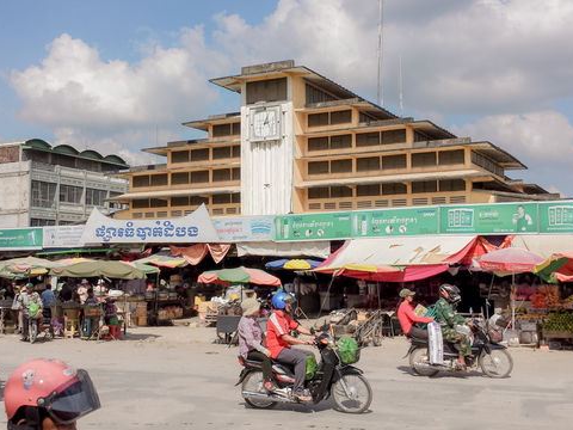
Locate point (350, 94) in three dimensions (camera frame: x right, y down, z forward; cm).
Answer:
(405, -760, 4331)

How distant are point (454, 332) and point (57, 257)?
1105 inches

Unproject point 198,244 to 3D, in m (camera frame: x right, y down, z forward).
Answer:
(-3.98, 1.32, 30.93)

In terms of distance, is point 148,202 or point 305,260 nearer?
point 305,260

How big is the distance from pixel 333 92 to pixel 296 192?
7559mm

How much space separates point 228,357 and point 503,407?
8.04m

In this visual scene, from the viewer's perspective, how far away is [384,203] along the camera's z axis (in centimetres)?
3723

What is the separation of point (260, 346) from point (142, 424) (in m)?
1.83

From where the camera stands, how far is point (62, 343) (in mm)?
19596

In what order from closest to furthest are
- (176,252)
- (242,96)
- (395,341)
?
(395,341) < (176,252) < (242,96)

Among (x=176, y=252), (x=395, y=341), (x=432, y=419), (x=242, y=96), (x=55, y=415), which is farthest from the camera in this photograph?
(x=242, y=96)

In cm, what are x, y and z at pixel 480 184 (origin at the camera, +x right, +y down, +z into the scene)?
(1037, -163, 3660)

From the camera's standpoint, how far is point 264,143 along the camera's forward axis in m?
40.2

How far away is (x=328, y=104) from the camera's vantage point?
38.4 meters

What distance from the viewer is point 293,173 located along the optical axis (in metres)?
39.3

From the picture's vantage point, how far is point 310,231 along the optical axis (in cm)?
2849

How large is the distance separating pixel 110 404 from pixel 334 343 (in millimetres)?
3426

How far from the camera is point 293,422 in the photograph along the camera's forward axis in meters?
8.84

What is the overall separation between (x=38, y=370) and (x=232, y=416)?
629 cm

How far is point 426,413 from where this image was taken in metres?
9.26

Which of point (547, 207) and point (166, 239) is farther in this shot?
point (166, 239)

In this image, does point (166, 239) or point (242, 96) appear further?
point (242, 96)

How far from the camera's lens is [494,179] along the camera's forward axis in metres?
35.5
